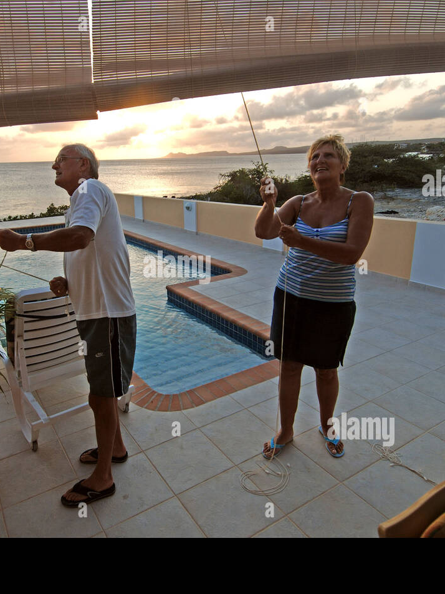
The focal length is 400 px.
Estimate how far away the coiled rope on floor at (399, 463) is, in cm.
223.1
